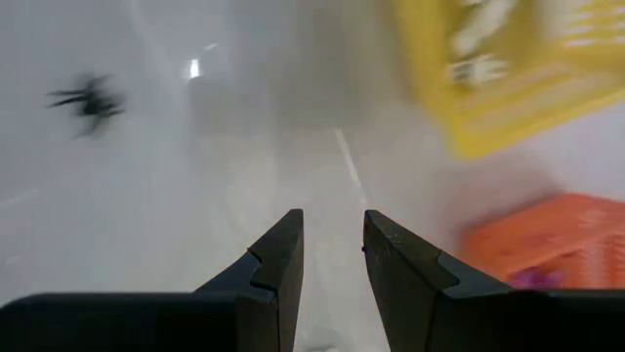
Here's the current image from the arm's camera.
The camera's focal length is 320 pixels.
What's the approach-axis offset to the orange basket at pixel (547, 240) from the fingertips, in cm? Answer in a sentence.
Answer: Counting only the direction the gripper points, the orange basket at pixel (547, 240) is ahead of the jaw tips by 7.1cm.
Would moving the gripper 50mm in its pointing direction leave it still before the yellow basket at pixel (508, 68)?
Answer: yes
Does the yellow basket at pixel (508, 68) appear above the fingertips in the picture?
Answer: Yes.
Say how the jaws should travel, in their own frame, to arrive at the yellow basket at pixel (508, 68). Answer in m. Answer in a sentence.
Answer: The TCP reaches the yellow basket at pixel (508, 68) after a tool-frame translation of 0.105m right, 0.050m up and 0.100m forward.
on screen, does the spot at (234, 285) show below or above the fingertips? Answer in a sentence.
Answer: In the image, the spot at (234, 285) is below the fingertips.
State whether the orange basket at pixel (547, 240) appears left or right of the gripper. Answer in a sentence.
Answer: To grasp the orange basket at pixel (547, 240), the jaws have to slide right.
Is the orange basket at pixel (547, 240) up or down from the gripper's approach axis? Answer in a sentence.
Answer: In the gripper frame, the vertical direction toward the orange basket at pixel (547, 240) is down.
